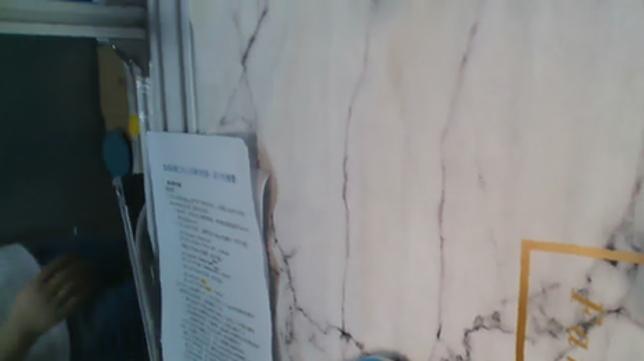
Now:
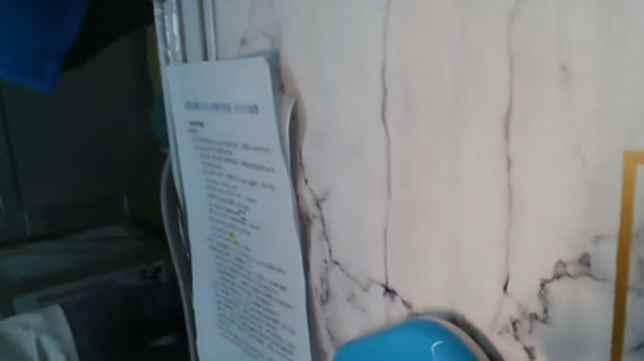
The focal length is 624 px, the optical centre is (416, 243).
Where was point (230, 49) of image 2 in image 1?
[210, 125]
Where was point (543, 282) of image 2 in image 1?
[466, 332]
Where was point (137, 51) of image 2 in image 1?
[93, 87]
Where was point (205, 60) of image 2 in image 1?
[186, 131]
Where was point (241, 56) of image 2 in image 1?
[220, 133]
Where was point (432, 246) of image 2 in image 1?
[382, 300]
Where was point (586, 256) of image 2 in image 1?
[496, 313]
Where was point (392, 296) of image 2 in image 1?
[347, 339]
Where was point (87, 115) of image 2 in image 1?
[39, 147]
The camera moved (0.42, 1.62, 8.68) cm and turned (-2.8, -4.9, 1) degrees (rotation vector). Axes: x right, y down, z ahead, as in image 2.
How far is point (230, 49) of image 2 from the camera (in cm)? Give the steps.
Same point in image 1: (210, 125)
Lens distortion: small
With the camera's turn undone = (210, 125) rotated by (2.8, 4.9, -1) degrees = (264, 99)
Shift in y = 99 - 49 = 50 px
Pixels from centre = 99 - 243 = -144 px
Depth = (focal length · move down - pixels from centre · move ahead) / shift = (624 · 1.62 - (-144) · 8.68) / 50 = (1010.88 - (-1249.92)) / 50 = 2260.8 / 50 = 45.2 cm
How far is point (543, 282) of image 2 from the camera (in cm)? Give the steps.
Same point in image 1: (466, 332)
Lens distortion: small
With the camera's turn undone = (466, 332) rotated by (2.8, 4.9, -1) degrees = (521, 300)
Shift in x = 521 - 543 = -22 px
Pixels from centre = 521 - 416 = 105 px
Depth = (focal length · move right - pixels from centre · move ahead) / shift = (624 · 0.42 - 105 · 8.68) / (-22) = (262.08 - 911.4) / (-22) = -649.32 / (-22) = 29.5 cm
